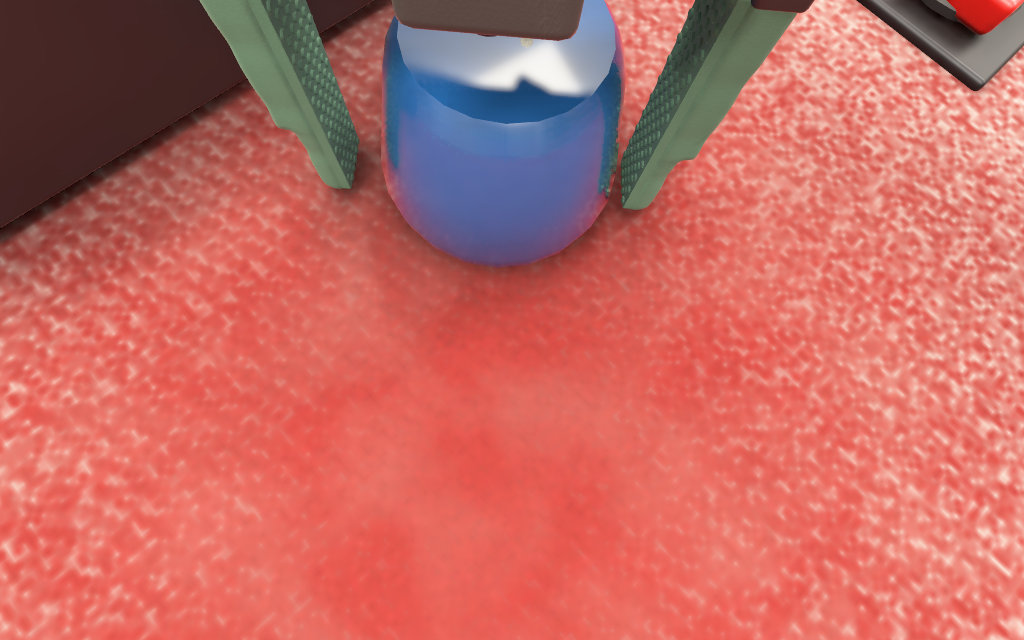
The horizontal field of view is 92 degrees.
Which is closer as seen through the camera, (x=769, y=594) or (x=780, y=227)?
(x=769, y=594)

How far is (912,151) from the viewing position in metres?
0.23

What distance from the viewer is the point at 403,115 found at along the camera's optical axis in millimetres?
146

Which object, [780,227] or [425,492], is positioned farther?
[780,227]

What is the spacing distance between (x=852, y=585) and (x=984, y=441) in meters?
0.08

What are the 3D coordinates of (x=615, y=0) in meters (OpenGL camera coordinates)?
(0.050, 0.156, -0.241)

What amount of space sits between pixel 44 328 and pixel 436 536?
0.16 meters

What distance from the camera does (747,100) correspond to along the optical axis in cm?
22.9

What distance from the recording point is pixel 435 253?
19.9 cm

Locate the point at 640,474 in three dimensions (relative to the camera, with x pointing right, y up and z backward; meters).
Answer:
(0.047, -0.056, -0.180)

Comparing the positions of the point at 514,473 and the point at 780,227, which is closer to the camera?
the point at 514,473

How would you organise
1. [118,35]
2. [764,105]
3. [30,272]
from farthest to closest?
[764,105] → [30,272] → [118,35]

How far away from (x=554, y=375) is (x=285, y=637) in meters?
0.12

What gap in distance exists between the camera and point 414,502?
0.17 metres

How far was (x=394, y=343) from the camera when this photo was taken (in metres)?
0.19

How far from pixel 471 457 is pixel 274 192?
13.3cm

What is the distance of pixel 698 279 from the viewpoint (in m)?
0.20

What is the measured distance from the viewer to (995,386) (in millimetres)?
197

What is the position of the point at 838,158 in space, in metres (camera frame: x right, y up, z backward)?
(0.147, 0.073, -0.223)

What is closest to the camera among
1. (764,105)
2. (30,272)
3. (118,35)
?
(118,35)

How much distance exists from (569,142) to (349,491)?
5.38 inches

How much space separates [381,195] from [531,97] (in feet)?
0.29

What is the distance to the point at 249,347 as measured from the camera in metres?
0.18
